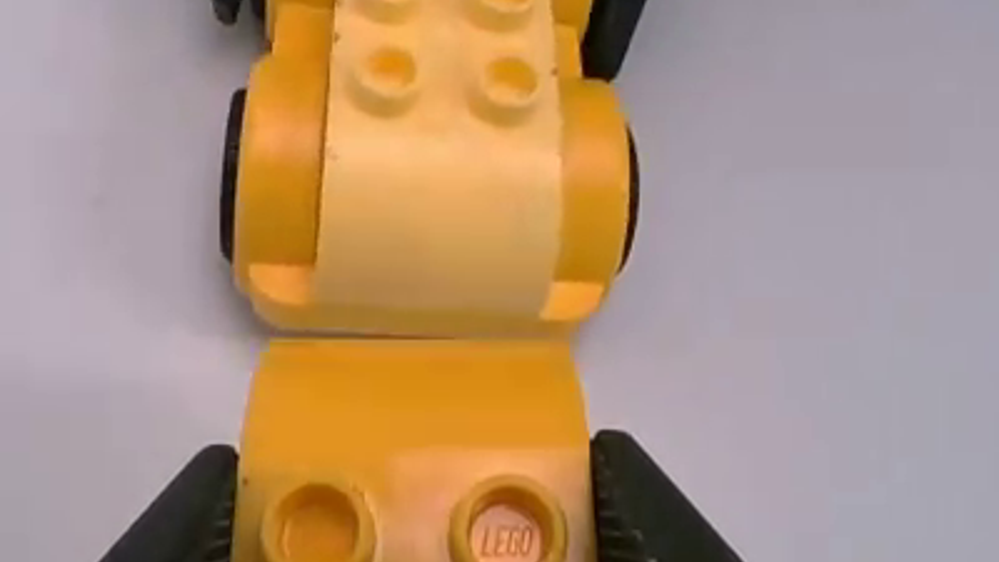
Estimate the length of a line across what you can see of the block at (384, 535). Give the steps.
Physical size ≈ 3.0 cm
Edges: (236, 535), (593, 535)
Apparent size = 593 - 236 = 357 px
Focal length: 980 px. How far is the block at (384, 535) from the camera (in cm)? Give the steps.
Distance = focal length · physical size / apparent size = 980 · 3.0 / 357 = 8.2 cm
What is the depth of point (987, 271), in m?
0.172
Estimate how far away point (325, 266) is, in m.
0.131
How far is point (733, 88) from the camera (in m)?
0.188
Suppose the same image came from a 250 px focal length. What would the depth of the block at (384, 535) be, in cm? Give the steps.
Distance = focal length · physical size / apparent size = 250 · 3.0 / 357 = 2.1 cm
